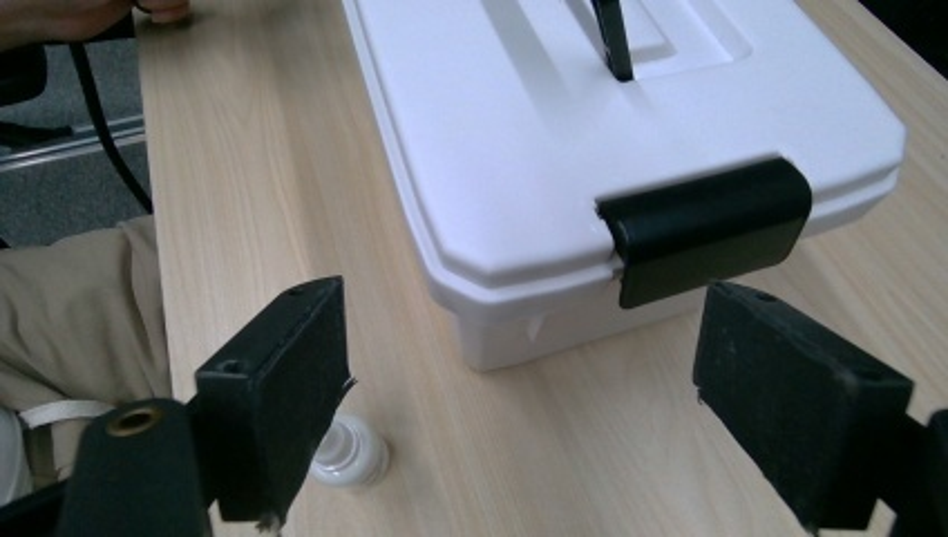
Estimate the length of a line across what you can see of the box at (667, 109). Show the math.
Real size ≈ 17.4 cm
Opposite edges: (398, 192), (841, 57)
Apparent size = √((841 - 398)² + (192 - 57)²) = 463 px
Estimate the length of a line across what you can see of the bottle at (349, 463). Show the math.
Real size ≈ 2.6 cm
Opposite edges: (338, 486), (367, 428)
Apparent size = √((367 - 338)² + (486 - 428)²) = 65 px
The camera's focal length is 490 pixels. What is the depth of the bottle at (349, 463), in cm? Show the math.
Distance = focal length · real size / apparent size = 490 · 2.6 / 65 = 19.6 cm
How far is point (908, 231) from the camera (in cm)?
32.4
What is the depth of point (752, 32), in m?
0.19
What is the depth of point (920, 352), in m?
0.29
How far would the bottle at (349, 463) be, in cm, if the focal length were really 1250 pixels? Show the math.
Distance = focal length · real size / apparent size = 1250 · 2.6 / 65 = 50.0 cm
